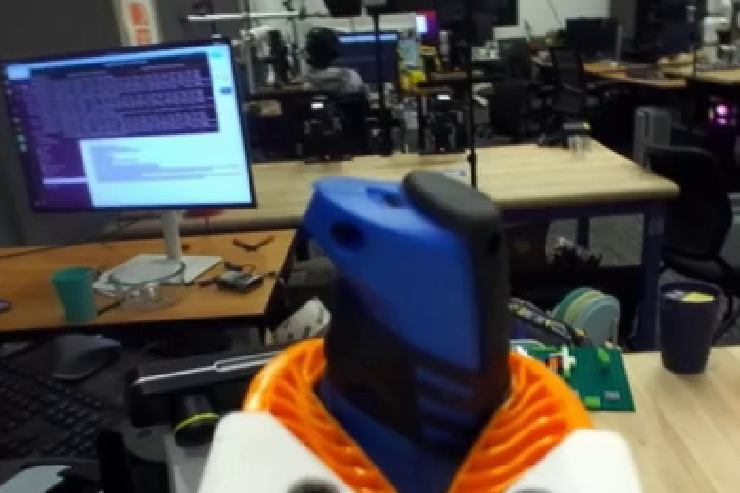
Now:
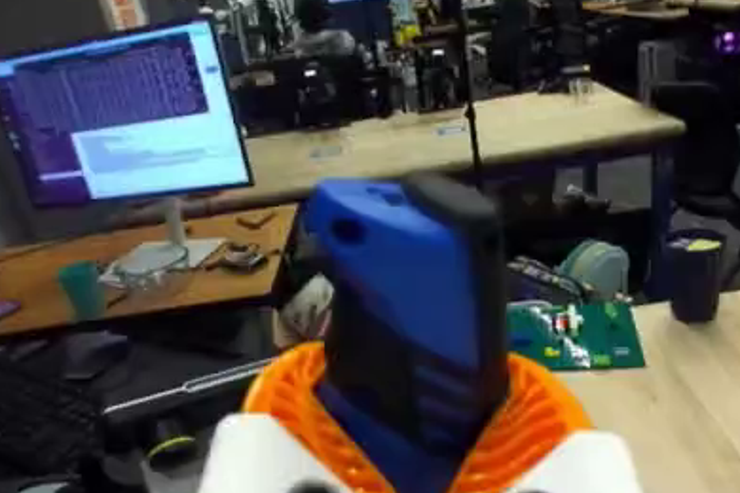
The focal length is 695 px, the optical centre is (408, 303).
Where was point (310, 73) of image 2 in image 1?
[317, 105]
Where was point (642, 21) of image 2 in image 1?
[640, 88]
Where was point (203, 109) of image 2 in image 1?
[214, 128]
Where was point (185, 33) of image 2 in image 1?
[203, 53]
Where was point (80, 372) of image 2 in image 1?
[69, 373]
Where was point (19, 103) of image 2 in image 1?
[31, 106]
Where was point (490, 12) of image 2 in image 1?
[493, 66]
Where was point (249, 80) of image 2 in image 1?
[255, 108]
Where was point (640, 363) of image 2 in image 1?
[629, 407]
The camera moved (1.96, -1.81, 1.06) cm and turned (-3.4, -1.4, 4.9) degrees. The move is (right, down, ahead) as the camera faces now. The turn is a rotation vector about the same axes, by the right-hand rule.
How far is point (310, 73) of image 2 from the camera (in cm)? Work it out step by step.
Same point in image 1: (317, 105)
Lens distortion: small
Without the rotation = (317, 105) rotated by (3.4, 1.4, -4.9) degrees = (314, 68)
Shift in y = 68 - 73 = -5 px, too small to triangulate
Depth ~ 298.6 cm
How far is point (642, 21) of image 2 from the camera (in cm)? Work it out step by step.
Same point in image 1: (640, 88)
Lens distortion: small
Without the rotation = (640, 88) rotated by (3.4, 1.4, -4.9) degrees = (643, 19)
Shift in y = 19 - 21 = -2 px, too small to triangulate
Depth ~ 494.0 cm
